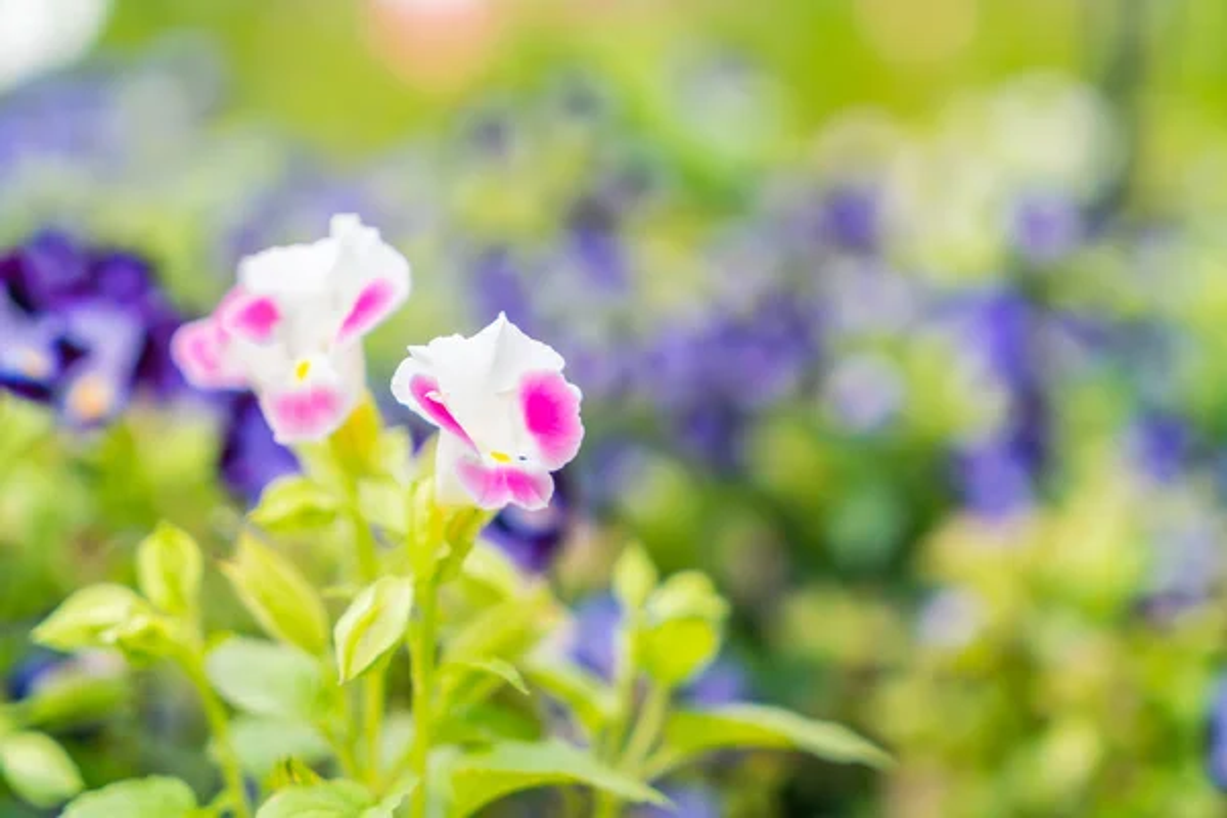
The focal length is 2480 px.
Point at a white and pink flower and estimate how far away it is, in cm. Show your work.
Position in the image: (299, 328)
Endpoints: (203, 387), (387, 244)
Span in pixels = √((387 − 203)² + (387 − 244)²) = 233 px
Actual span ≈ 3.1 cm
Distance = focal length × actual span / span in pixels = 2480 × 3.1 / 233 = 33.0 cm
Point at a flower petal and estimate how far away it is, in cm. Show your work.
Position in the image: (504, 485)
Endpoints: (457, 475), (553, 493)
Span in pixels = √((553 − 457)² + (493 − 475)²) = 98 px
Actual span ≈ 1.2 cm
Distance = focal length × actual span / span in pixels = 2480 × 1.2 / 98 = 30.4 cm
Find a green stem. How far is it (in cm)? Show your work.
Position in the image: (377, 673)
Endpoints: (354, 487), (375, 782)
Span in pixels = √((375 − 354)² + (782 − 487)²) = 296 px
Actual span ≈ 4.1 cm
Distance = focal length × actual span / span in pixels = 2480 × 4.1 / 296 = 34.4 cm
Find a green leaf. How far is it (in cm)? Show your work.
Position in the image: (761, 735)
Endpoints: (665, 731), (888, 755)
Span in pixels = √((888 − 665)² + (755 − 731)²) = 224 px
Actual span ≈ 3.3 cm
Distance = focal length × actual span / span in pixels = 2480 × 3.3 / 224 = 36.5 cm
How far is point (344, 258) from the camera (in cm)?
32.9
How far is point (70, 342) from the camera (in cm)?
43.3
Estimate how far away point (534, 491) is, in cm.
31.5
